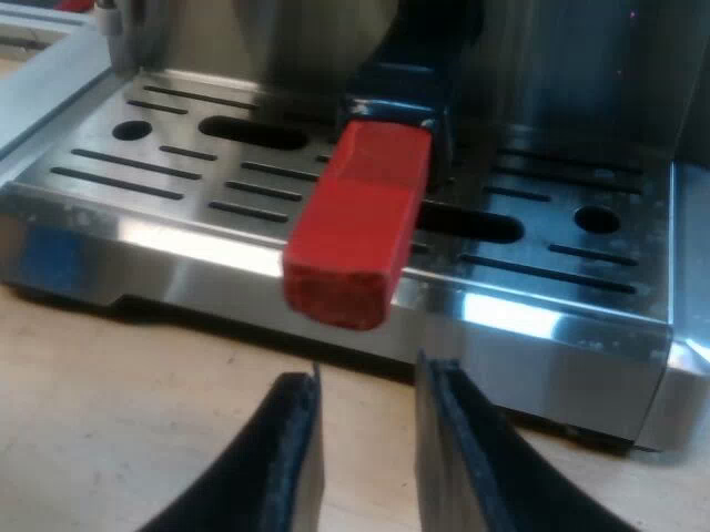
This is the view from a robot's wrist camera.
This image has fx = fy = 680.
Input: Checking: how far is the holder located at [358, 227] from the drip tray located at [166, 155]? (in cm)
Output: Estimated: 21.4 centimetres.
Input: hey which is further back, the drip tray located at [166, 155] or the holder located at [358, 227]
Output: I think the drip tray.
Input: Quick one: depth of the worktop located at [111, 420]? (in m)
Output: Depth: 0.278 metres.
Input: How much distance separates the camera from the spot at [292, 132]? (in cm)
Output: I'd estimate 33.5 centimetres.
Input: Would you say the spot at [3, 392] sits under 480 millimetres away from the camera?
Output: Yes
